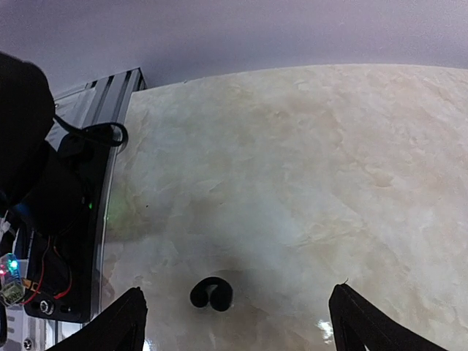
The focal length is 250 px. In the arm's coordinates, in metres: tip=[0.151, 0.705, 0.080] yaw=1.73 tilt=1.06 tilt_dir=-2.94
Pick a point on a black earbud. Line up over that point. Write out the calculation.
Black earbud: pixel (220, 299)
Going straight down, the gripper lands at: (246, 313)
Error right in the picture ≈ -0.016 m
Error up in the picture ≈ 0.009 m
Picture right, in the arm's axes = (cos(yaw), sin(yaw)) = (cos(1.73), sin(1.73)) = (-0.159, 0.987)
Picture up, in the arm's axes = (-sin(yaw), cos(yaw)) = (-0.987, -0.159)
Move = error right · picture right + error up · picture up = -0.016 · (-0.159, 0.987) + 0.009 · (-0.987, -0.159) = (-0.006, -0.017) m
Goal = tip + move = (0.151, 0.705) + (-0.006, -0.017) = (0.145, 0.688) m
Distance to move = √((-0.006)² + (-0.017)²) = 0.018 m
Lined up already (within 0.02 m)? 0.018 < 0.02, so yes
